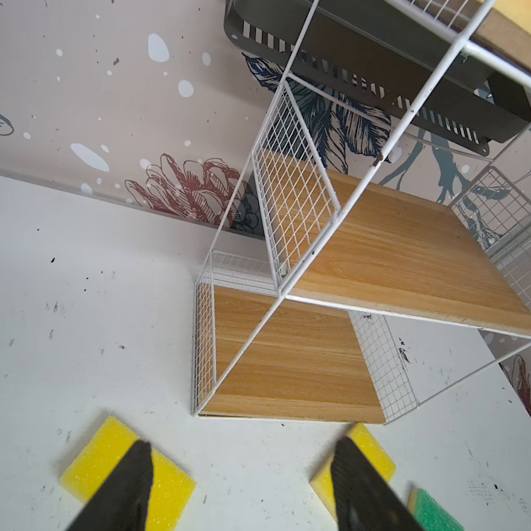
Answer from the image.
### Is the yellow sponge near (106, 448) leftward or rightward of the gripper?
The answer is left.

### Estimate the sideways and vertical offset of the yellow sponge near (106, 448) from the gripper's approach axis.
Move the gripper 13.3 centimetres to the left and 21.3 centimetres down.

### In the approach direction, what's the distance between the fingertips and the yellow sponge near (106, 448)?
Approximately 15.6 centimetres.

